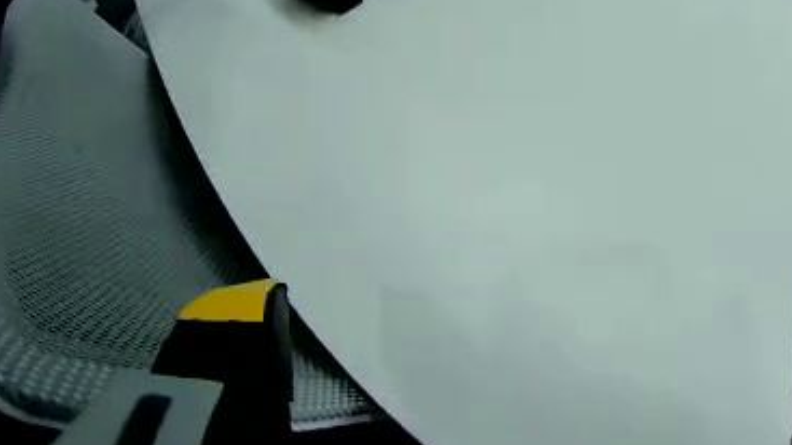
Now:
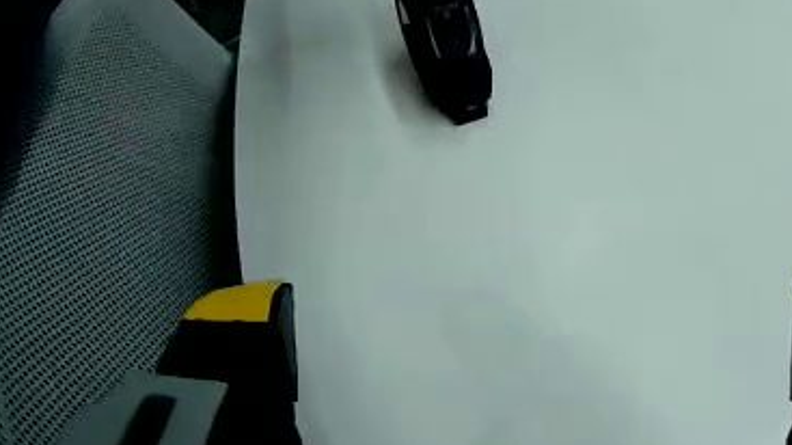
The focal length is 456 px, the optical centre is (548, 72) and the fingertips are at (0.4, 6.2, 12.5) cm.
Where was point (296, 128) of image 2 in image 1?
[217, 63]
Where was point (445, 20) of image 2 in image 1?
out of view
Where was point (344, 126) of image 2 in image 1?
[254, 47]
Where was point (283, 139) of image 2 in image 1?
[212, 77]
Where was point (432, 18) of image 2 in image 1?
out of view
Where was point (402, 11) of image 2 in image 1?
out of view
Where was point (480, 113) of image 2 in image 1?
[356, 1]
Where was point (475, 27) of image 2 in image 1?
out of view
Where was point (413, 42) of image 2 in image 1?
out of view
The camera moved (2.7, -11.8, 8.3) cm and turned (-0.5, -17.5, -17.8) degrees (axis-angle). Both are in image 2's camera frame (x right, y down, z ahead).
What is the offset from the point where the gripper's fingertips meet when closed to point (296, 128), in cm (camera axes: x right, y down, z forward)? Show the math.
Match in image 1: (217, 63)
Lens distortion: too large to triangulate
Estimated depth ≈ 29.8 cm
Right of the camera ≈ -18.5 cm
Down from the camera ≈ 4.1 cm
From the fingertips = (right, down, depth) − fingertips = (-18.5, 4.1, 29.8) − (0.4, 6.2, 12.5) = (-18.9, -2.1, 17.3) cm
Would the fingertips close on that exact spot? no
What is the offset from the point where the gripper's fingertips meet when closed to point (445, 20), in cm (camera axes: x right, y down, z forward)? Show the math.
Match in image 1: out of view, so can't triangulate
Estimated depth ≈ 28.3 cm
Right of the camera = (x − centre x) × depth / focal length = (445 − 548) × 28.3 / 456 = -6.4 cm
Down from the camera = (y − centre y) × depth / focal length = (20 − 72) × 28.3 / 456 = -3.2 cm
From the fingertips = (right, down, depth) − fingertips = (-6.4, -3.2, 28.3) − (0.4, 6.2, 12.5) = (-6.8, -9.4, 15.8) cm
Would the fingertips close on that exact spot? no
